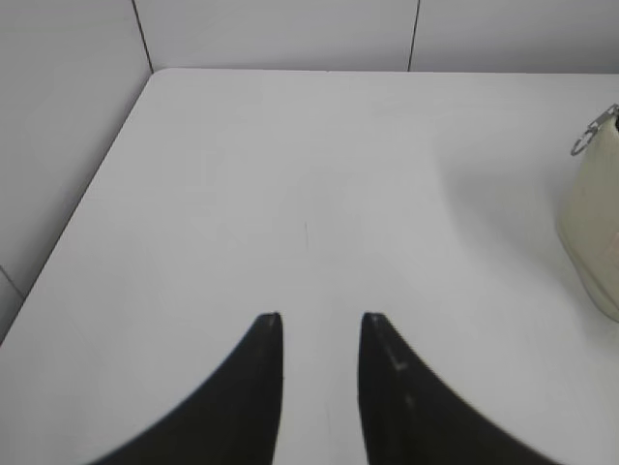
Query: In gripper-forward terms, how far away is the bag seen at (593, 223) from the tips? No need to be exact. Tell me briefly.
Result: Close to 274mm.
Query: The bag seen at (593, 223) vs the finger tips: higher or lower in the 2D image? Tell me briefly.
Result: The bag seen at (593, 223) is higher in the 2D image.
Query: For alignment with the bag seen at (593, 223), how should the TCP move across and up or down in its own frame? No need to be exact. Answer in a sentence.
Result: Shift 232mm right and 73mm down.
